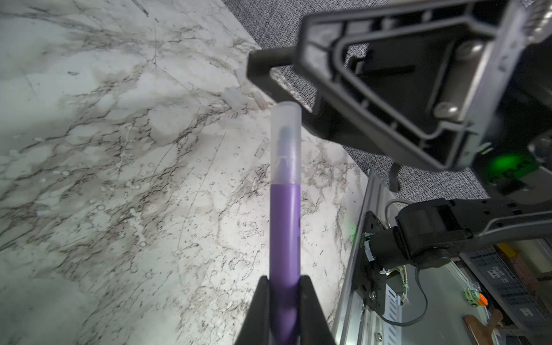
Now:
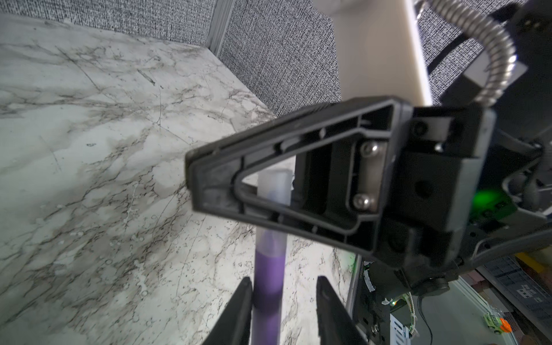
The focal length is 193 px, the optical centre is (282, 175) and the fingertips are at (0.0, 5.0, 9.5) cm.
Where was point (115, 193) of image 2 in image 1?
[105, 133]
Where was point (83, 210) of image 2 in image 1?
[68, 147]
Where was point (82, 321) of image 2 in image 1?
[73, 267]
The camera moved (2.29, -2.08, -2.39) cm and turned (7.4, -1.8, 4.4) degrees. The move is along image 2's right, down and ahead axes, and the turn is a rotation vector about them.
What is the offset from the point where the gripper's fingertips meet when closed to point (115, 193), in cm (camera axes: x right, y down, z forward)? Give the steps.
Match in image 1: (105, 133)
Lens distortion: small, but non-square pixels can throw off triangulation
Depth by eye: about 23.5 cm
Right of the camera: about -20.4 cm
Down from the camera: about 2.0 cm
From the fingertips = (right, down, depth) - fingertips = (-20.4, 2.0, 23.5) - (0.0, 5.0, 9.5) = (-20.4, -3.0, 14.0) cm
Between the fingers? no
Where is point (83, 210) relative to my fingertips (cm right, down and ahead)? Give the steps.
Match in image 1: (68, 147)
Lens distortion: small, but non-square pixels can throw off triangulation
Depth by eye: about 20.9 cm
Right of the camera: about -21.6 cm
Down from the camera: about 3.5 cm
From the fingertips = (right, down, depth) - fingertips = (-21.6, 3.5, 20.9) - (0.0, 5.0, 9.5) = (-21.6, -1.5, 11.4) cm
Between the fingers? no
